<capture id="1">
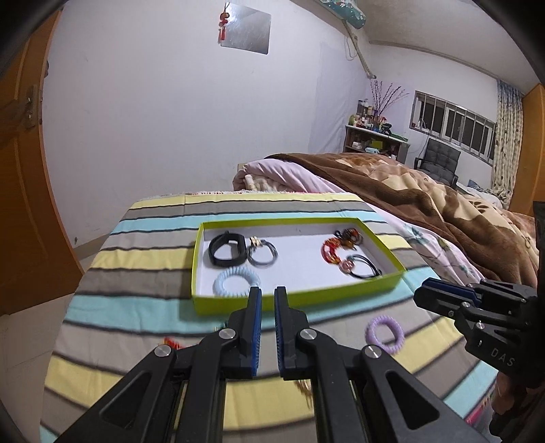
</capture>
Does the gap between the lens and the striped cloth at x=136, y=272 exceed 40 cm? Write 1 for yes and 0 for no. 0
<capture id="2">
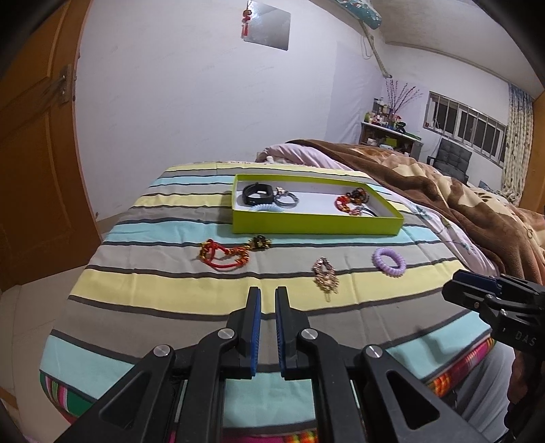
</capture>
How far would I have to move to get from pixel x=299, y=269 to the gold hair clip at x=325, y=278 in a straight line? Approx. 3.1 cm
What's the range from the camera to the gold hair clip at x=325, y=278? Approx. 22.4 cm
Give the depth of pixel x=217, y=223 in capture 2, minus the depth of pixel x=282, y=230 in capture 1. -5.5 cm
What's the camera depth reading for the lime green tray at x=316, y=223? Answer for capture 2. Approx. 28.1 cm
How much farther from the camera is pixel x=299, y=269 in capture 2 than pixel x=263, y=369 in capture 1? 6.5 cm
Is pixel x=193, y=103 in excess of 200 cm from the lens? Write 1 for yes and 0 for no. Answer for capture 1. 0
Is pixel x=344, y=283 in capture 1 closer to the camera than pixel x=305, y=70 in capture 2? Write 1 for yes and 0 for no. 1
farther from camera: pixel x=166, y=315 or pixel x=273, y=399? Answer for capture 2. Pixel x=166, y=315
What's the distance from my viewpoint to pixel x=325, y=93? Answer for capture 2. Approx. 156.7 cm
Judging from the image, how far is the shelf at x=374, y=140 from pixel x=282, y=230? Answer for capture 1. Approx. 249.2 cm
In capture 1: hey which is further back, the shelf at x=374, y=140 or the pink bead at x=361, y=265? The shelf
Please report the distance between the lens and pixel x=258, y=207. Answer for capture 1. Approx. 43.5 cm
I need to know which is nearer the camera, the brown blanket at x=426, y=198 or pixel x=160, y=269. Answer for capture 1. Pixel x=160, y=269
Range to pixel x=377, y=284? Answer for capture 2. Approx. 22.1 cm
